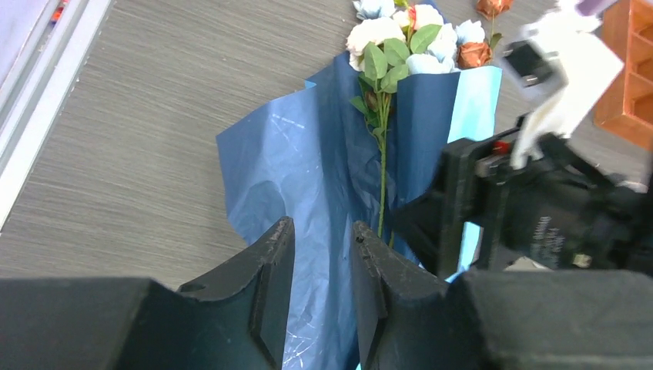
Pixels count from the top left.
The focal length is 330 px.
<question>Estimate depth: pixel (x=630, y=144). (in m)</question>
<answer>It's about 0.596 meters away.</answer>
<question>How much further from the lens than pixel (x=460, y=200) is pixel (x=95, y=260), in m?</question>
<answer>About 0.149 meters further away.</answer>
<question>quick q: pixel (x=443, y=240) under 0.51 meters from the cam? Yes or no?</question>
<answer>yes</answer>
